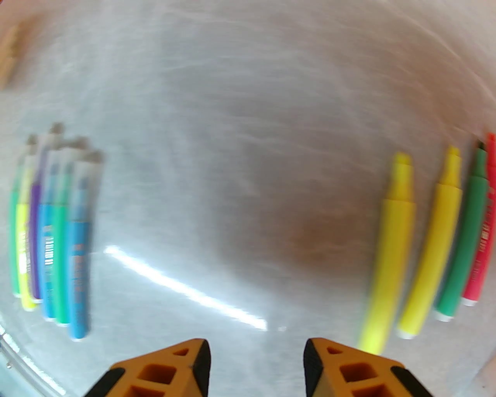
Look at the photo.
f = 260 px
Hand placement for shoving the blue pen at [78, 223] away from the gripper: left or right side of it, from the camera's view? right
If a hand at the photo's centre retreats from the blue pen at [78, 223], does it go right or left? right
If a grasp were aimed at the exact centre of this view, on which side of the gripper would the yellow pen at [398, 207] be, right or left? right
